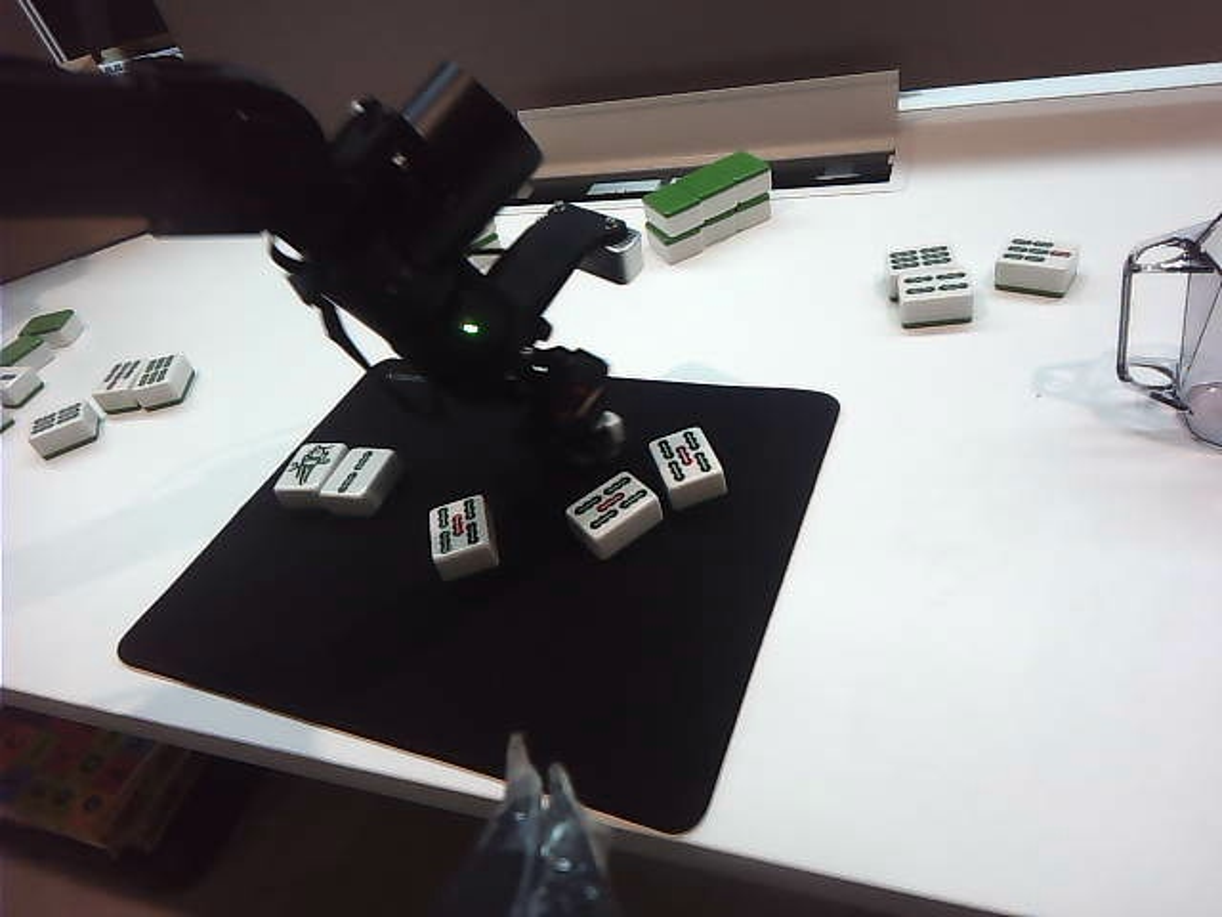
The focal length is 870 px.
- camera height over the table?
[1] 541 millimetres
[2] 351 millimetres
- 2
